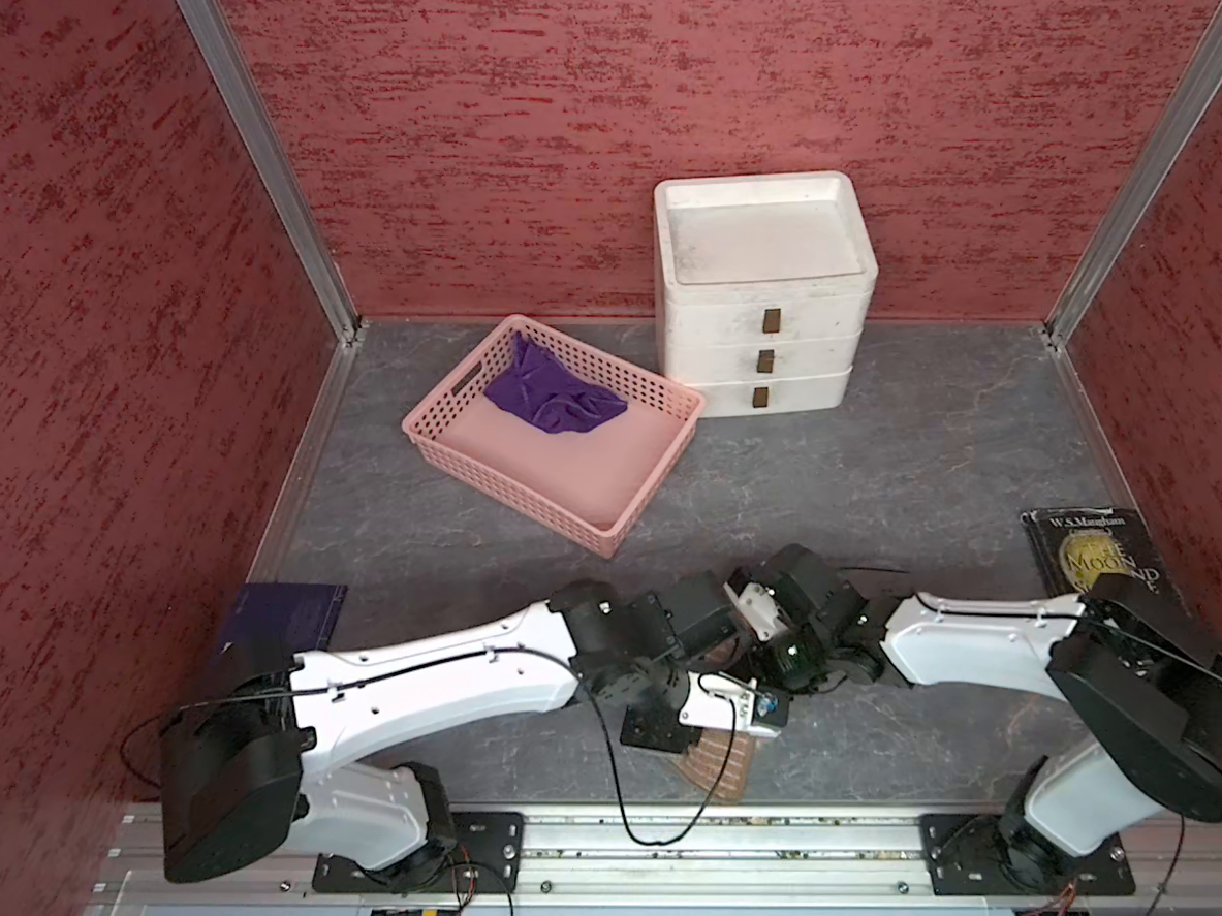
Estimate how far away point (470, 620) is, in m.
0.92
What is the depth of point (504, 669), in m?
0.50
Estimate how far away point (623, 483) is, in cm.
104.4
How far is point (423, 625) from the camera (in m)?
0.91
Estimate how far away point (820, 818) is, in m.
0.79
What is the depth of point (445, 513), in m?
1.01
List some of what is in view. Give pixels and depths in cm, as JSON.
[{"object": "purple dishcloth", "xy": [539, 389], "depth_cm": 110.0}, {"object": "pink plastic basket", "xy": [593, 485], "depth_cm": 103.9}, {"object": "white three-drawer organizer", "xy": [759, 328], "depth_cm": 97.8}]
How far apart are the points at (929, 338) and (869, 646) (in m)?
0.69
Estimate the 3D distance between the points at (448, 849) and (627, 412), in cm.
59.9
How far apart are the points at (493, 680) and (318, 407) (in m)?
0.84
